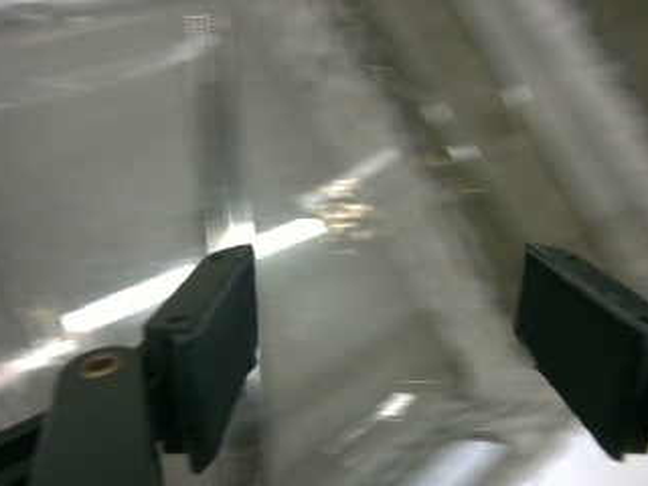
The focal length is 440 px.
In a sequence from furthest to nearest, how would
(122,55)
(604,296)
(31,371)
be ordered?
(122,55), (31,371), (604,296)

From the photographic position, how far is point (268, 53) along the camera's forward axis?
0.767 ft

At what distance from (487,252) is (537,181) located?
6.6 cm

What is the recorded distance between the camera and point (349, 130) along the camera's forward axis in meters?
0.234

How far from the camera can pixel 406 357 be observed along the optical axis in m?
0.203

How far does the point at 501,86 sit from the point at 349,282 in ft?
0.569

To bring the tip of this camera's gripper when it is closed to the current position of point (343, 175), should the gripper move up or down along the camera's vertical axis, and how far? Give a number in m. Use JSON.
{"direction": "up", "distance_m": 0.042}

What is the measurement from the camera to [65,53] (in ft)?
0.671

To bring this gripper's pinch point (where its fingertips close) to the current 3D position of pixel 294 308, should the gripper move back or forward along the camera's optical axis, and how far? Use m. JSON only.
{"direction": "forward", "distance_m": 0.084}

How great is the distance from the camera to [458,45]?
0.911 feet

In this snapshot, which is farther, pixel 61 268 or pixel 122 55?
pixel 122 55

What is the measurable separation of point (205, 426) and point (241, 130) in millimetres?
170

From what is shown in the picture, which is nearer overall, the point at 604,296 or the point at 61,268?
the point at 604,296

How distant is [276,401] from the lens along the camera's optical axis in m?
0.182

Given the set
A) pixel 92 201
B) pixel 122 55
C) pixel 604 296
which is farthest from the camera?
pixel 122 55

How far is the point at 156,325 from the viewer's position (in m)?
0.068

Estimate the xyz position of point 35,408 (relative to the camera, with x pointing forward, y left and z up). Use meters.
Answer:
(0.160, 0.101, -0.058)

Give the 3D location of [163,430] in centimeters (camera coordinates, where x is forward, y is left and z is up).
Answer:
(6.7, 2.4, -2.8)

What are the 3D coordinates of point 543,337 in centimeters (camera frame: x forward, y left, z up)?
(8.8, -4.6, -2.0)

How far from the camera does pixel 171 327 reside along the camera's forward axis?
0.221 ft

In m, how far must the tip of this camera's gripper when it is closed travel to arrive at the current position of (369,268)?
0.100

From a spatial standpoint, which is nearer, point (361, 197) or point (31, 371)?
point (31, 371)

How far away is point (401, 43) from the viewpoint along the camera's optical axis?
0.264 metres

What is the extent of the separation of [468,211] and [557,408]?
113 millimetres

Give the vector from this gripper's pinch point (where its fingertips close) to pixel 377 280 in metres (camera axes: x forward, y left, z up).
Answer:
(0.099, -0.009, -0.011)

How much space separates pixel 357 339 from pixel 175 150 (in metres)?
0.119

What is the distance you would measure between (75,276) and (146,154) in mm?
60
